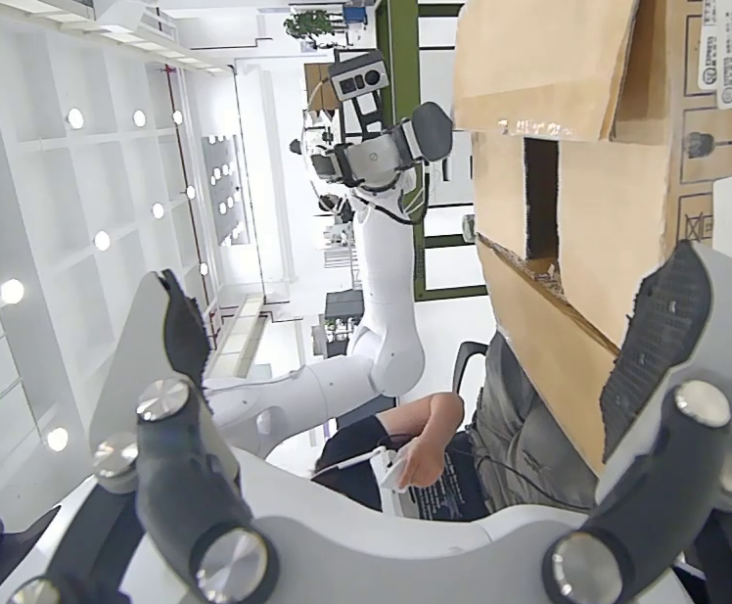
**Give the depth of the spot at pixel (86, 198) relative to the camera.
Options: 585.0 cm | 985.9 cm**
585.0 cm

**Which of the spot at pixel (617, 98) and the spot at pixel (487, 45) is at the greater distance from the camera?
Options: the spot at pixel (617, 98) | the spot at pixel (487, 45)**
the spot at pixel (487, 45)

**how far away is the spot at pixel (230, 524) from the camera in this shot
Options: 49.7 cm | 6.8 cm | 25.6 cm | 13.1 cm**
6.8 cm

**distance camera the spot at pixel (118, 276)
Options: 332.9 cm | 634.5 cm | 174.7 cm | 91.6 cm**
634.5 cm

